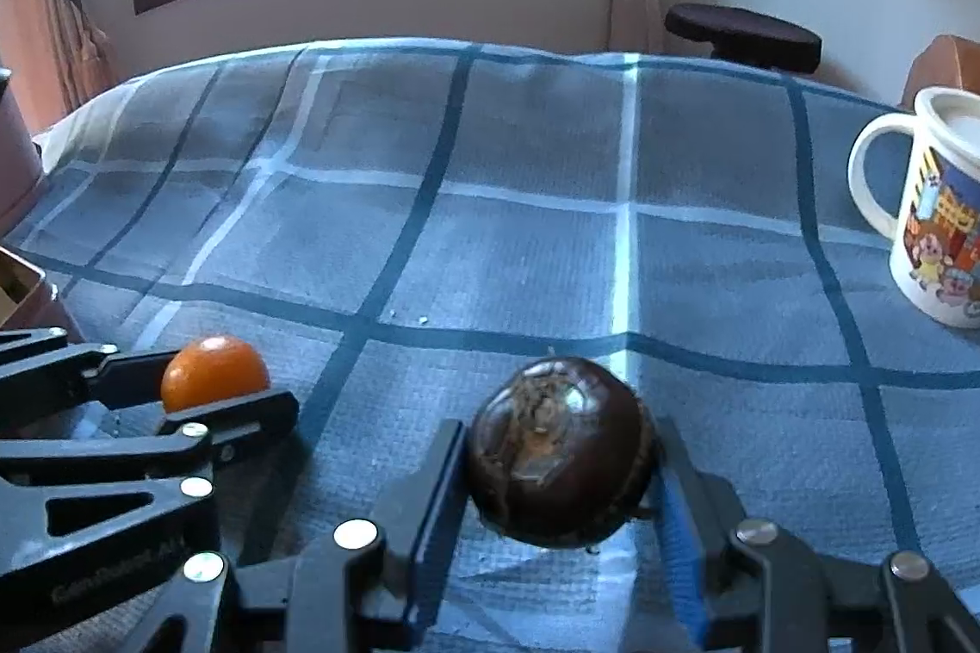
With the gripper opened to 2 cm, will the dark brown round fruit fit between the fingers?
[A] Yes [B] No
Answer:
B
In this picture, how far from the camera is the cartoon-printed mug?
[A] 17 cm [B] 32 cm
Answer:
A
Need depth of the dark brown round fruit from the camera.
[A] 5 cm [B] 10 cm
Answer:
B
Find the real distance, not the image one, between the dark brown round fruit at (559, 463) and the cartoon-printed mug at (969, 208).
[A] 36 cm [B] 21 cm [C] 12 cm [D] 62 cm
Answer:
B
